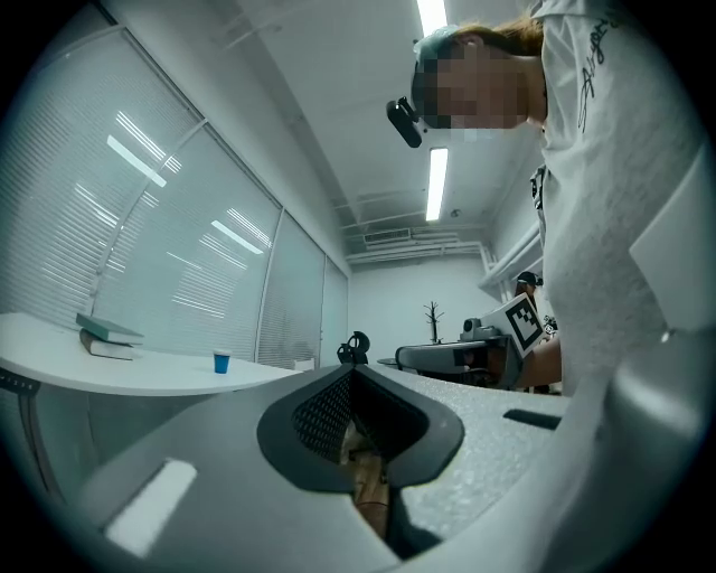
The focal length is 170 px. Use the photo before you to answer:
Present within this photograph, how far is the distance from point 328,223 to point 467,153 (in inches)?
97.13

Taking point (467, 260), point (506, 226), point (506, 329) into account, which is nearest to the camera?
point (506, 329)

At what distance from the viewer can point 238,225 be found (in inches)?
44.45

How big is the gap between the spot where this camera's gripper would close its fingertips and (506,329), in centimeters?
18.7

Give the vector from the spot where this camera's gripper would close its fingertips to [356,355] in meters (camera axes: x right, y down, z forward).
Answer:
(-0.006, 0.570, 1.195)

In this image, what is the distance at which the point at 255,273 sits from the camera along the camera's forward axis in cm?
127.8

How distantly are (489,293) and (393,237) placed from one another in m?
2.360

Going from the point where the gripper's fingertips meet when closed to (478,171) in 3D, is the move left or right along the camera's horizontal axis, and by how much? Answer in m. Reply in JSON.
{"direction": "right", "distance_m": 1.940}

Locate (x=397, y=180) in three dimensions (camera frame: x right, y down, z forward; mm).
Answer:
(685, -1607, 2530)

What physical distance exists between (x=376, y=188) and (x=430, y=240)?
1.510m

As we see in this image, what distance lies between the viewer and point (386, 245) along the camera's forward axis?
11.088 ft

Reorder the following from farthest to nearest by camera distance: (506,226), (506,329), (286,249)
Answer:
1. (506,226)
2. (286,249)
3. (506,329)

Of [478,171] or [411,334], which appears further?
[411,334]

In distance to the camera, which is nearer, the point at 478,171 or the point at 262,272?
the point at 262,272

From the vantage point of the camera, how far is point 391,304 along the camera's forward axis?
3.446m

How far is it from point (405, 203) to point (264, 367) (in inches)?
127.14

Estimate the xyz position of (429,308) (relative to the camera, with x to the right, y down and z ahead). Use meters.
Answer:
(1.468, 0.602, 3.234)

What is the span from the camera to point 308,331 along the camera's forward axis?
75.95 inches

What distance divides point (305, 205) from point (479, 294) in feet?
11.874

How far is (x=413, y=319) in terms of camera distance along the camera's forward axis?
3.223m

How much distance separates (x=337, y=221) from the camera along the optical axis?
10.931 ft

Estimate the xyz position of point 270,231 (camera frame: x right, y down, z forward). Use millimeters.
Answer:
(-815, -451, 1487)

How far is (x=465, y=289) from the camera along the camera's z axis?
3.190m

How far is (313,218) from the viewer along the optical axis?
2.330 metres

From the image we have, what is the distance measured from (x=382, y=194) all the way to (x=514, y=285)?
10.007 feet

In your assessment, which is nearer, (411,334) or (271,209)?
(271,209)

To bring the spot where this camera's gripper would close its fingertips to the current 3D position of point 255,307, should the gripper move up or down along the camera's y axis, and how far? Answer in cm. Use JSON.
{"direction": "down", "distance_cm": 17.8}
